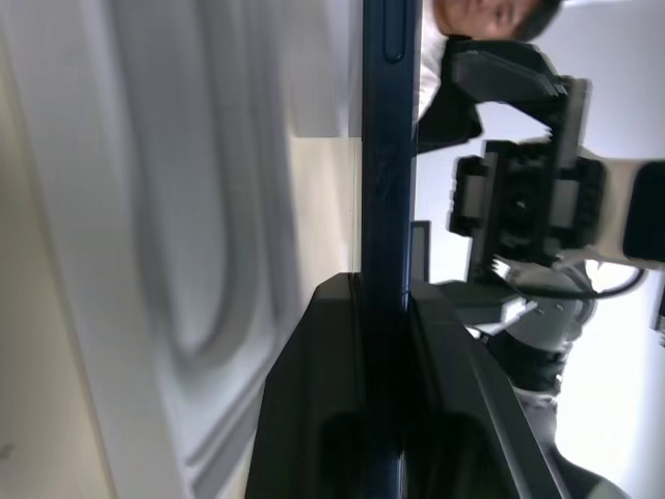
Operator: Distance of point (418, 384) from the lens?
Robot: around 65 millimeters
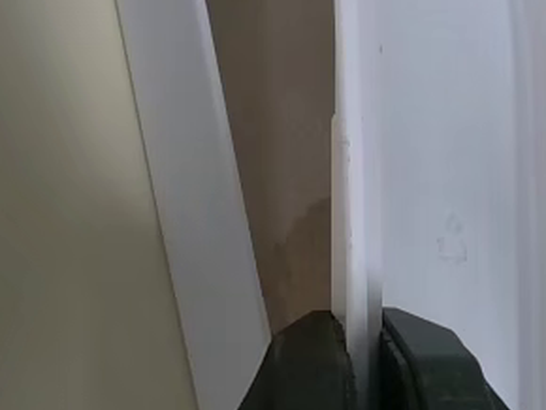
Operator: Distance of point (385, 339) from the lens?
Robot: around 84 millimeters
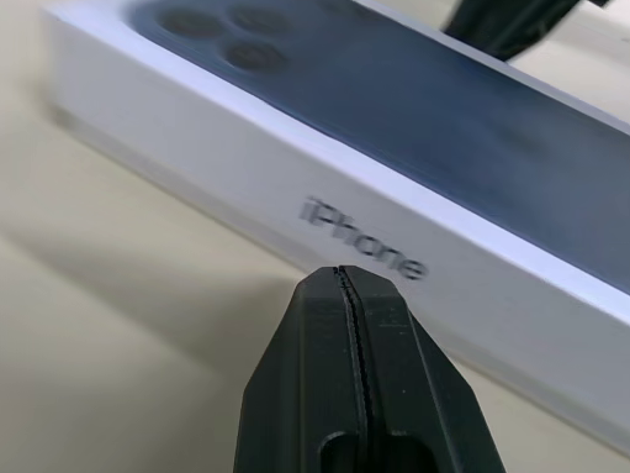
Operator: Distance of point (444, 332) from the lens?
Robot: around 105 millimeters
